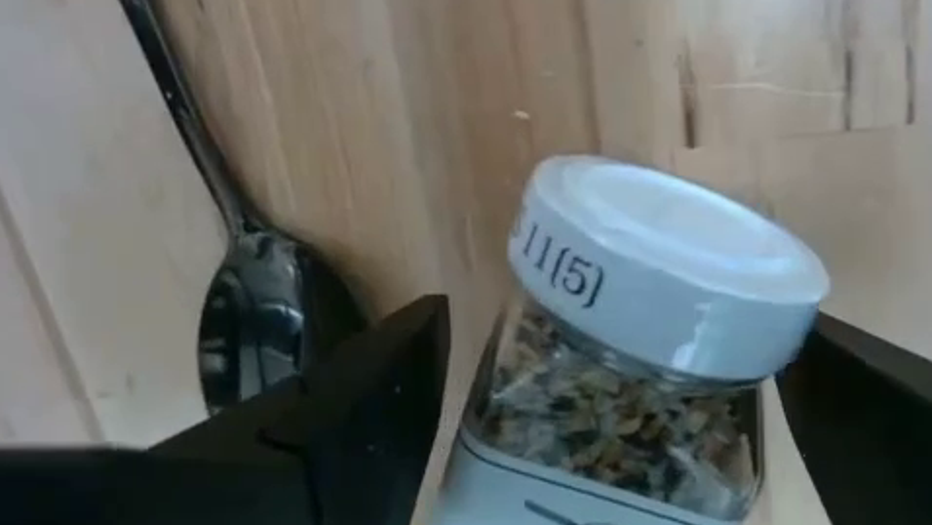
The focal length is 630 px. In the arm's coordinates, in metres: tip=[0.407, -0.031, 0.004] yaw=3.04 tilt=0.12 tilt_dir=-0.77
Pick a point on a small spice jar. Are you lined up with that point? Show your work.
Small spice jar: at (613, 391)
Spot straight below the gripper: (616, 327)
Error right in the image: about 0.000 m
Error up in the image: about 0.004 m
Image right, in the arm's axes = (cos(yaw), sin(yaw)) = (cos(3.04), sin(3.04)) = (-0.995, 0.101)
Image up, in the arm's axes = (-sin(yaw), cos(yaw)) = (-0.101, -0.995)
Move = error right * image right + error up * image up = 0.000 * (-0.995, 0.101) + 0.004 * (-0.101, -0.995) = (0.000, -0.004) m
New position = tip + move = (0.407, -0.031) + (0.000, -0.004) = (0.407, -0.035) m
Length of the move = sqrt(0.000^2 + (-0.004)^2) = 0.004 m
Lined up (within 0.02 m)? 0.004 < 0.02, so yes
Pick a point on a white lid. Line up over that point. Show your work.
White lid: at (661, 262)
Spot straight below the gripper: (616, 327)
Error right in the image: about 0.005 m
Error up in the image: about 0.022 m
Image right, in the arm's axes = (cos(yaw), sin(yaw)) = (cos(3.04), sin(3.04)) = (-0.995, 0.101)
Image up, in the arm's axes = (-sin(yaw), cos(yaw)) = (-0.101, -0.995)
Move = error right * image right + error up * image up = 0.005 * (-0.995, 0.101) + 0.022 * (-0.101, -0.995) = (-0.007, -0.021) m
New position = tip + move = (0.407, -0.031) + (-0.007, -0.021) = (0.400, -0.052) m
Length of the move = sqrt((-0.007)^2 + (-0.021)^2) = 0.022 m
Lined up already (within 0.02 m)? 0.022 >= 0.02, so no
